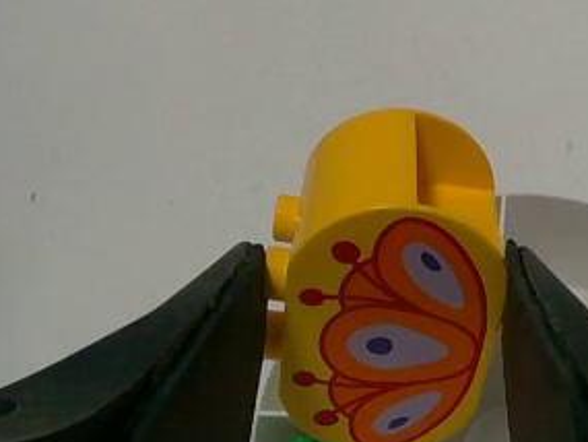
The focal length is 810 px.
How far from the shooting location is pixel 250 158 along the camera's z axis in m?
0.447

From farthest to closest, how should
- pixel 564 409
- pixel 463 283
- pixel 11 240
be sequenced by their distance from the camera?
pixel 11 240, pixel 463 283, pixel 564 409

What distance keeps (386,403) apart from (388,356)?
0.011 metres

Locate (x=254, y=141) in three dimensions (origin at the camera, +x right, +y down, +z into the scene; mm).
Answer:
(-20, -44, 452)

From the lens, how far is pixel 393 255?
0.428ft

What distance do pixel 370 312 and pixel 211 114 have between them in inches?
14.01

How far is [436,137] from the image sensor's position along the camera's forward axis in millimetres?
143

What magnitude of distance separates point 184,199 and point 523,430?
35.3 centimetres

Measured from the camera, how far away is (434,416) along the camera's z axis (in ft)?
0.482

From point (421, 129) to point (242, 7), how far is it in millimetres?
395

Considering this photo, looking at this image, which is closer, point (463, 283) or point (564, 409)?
point (564, 409)

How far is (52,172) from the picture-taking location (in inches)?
20.23

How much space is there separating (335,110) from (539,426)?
34.9 centimetres

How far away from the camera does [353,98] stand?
43.6cm

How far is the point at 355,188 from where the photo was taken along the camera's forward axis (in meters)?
0.132

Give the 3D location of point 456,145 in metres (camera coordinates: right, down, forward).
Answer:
(0.029, -0.014, 0.143)

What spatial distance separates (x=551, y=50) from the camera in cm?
39.2

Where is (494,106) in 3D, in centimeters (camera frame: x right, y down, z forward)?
(9.9, -5.7, 39.1)

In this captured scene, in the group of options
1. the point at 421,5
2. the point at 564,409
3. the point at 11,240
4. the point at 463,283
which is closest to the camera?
the point at 564,409

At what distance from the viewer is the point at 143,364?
0.312ft

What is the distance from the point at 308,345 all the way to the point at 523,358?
0.040 m

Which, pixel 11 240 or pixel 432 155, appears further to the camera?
pixel 11 240
